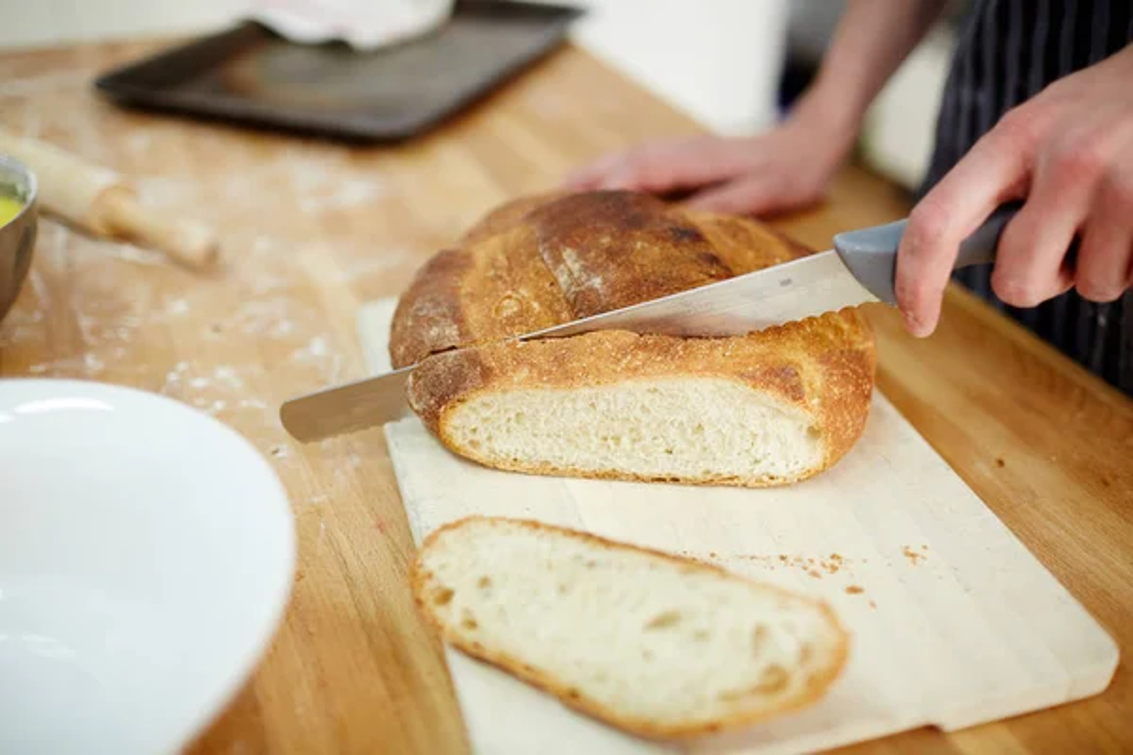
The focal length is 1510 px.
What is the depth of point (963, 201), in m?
0.562
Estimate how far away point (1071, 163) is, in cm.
55.5
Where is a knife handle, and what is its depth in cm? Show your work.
Pixel: (888, 240)
Edges: (845, 263), (1018, 210)
Size in pixels = √((1018 - 845)² + (263 - 210)²) = 181 px
True size ≈ 7.0 cm
Distance from the camera = focal length × true size / size in pixels = 1510 × 7.0 / 181 = 58.4 cm
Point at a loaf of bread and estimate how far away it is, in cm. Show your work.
Pixel: (610, 370)
Edges: (399, 306), (867, 397)
Size in pixels = √((867 - 399)² + (397 - 306)²) = 477 px
True size ≈ 19.2 cm
Distance from the camera = focal length × true size / size in pixels = 1510 × 19.2 / 477 = 60.8 cm
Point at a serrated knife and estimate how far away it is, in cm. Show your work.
Pixel: (676, 314)
Edges: (286, 421), (1016, 206)
Size in pixels = √((1016 - 286)² + (421 - 206)²) = 761 px
True size ≈ 30.4 cm
Distance from the camera = focal length × true size / size in pixels = 1510 × 30.4 / 761 = 60.3 cm
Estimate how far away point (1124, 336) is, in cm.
67.8
